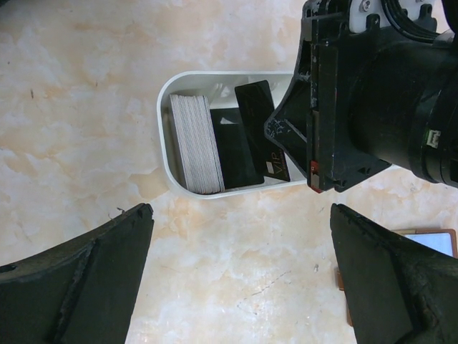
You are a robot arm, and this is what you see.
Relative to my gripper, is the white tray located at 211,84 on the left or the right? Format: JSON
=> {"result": "left"}
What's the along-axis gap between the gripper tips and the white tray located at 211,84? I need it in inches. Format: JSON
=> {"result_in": 6.1}
